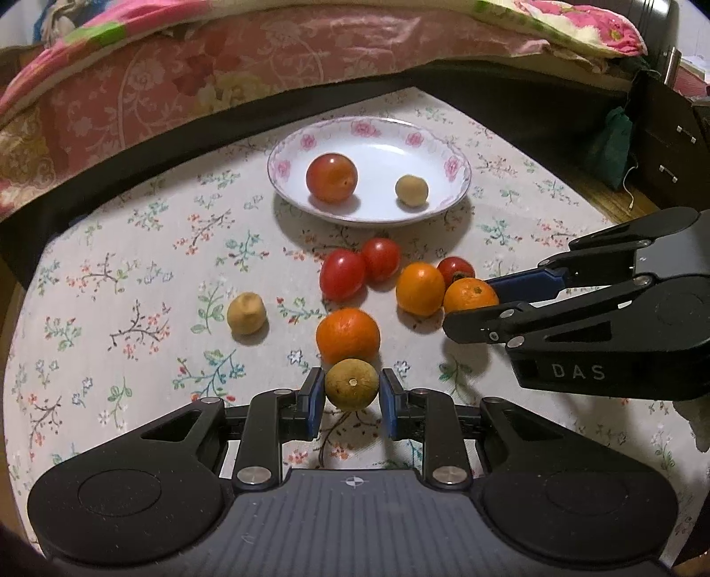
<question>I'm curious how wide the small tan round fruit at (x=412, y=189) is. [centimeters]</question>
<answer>approximately 2.8 cm</answer>
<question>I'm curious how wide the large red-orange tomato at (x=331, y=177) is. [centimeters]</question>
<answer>approximately 4.3 cm</answer>
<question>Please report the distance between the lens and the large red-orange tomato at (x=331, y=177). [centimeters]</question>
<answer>approximately 25.4 cm</answer>
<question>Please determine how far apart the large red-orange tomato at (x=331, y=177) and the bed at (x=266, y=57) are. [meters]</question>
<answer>approximately 0.204 m</answer>
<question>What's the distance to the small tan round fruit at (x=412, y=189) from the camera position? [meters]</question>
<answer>approximately 0.265 m</answer>
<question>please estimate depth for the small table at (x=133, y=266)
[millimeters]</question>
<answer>approximately 241 mm</answer>
